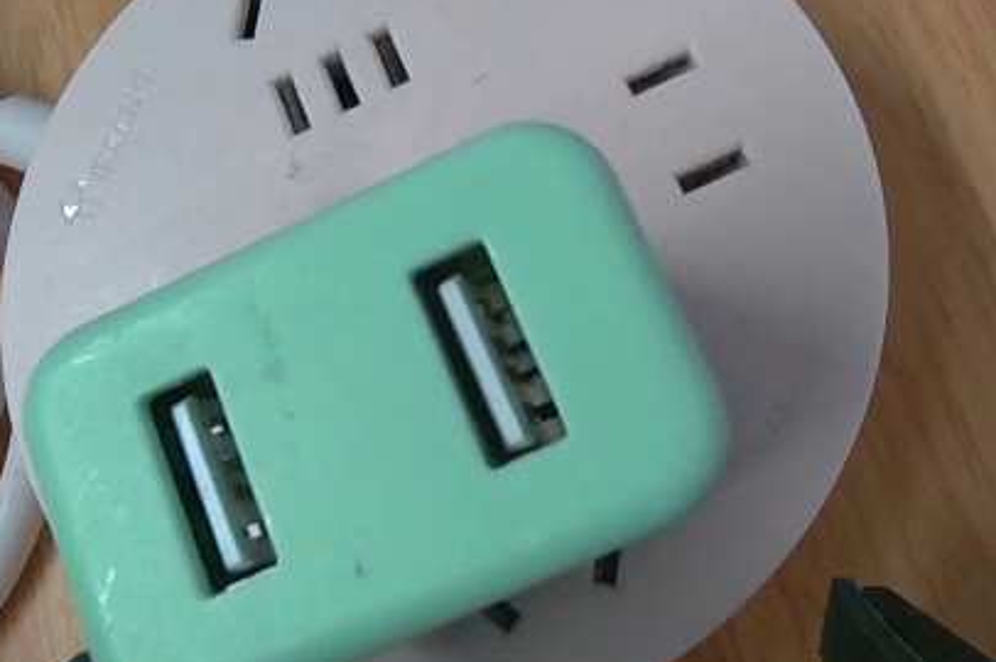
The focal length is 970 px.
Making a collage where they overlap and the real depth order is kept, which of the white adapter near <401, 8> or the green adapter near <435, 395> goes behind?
the white adapter
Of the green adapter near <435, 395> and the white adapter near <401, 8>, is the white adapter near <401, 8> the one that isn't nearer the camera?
yes
